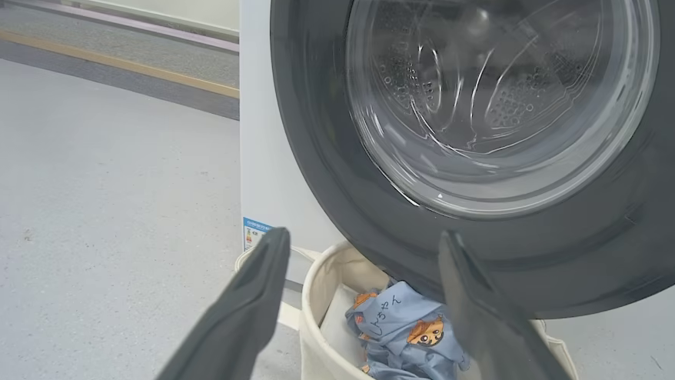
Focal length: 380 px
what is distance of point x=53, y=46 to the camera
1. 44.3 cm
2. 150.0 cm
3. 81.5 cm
2. 150.0 cm
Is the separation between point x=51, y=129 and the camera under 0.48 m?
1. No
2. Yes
1. No
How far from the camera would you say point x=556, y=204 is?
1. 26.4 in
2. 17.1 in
2. 17.1 in
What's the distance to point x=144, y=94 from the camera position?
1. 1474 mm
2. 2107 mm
1. 1474 mm
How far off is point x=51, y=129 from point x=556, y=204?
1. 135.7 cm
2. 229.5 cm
1. 135.7 cm
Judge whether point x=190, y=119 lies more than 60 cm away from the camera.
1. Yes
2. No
1. Yes
